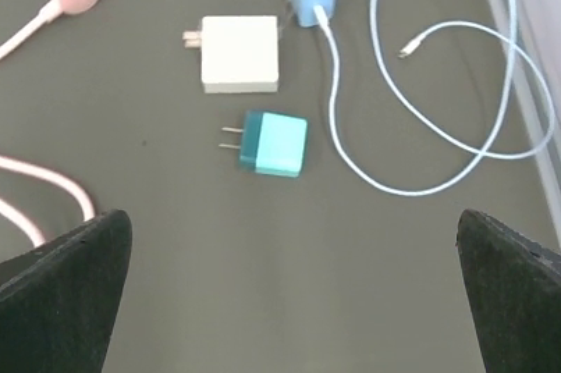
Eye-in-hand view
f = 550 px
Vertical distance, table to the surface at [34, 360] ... 29.5 centimeters.
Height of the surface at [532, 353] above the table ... 29.4 centimeters.
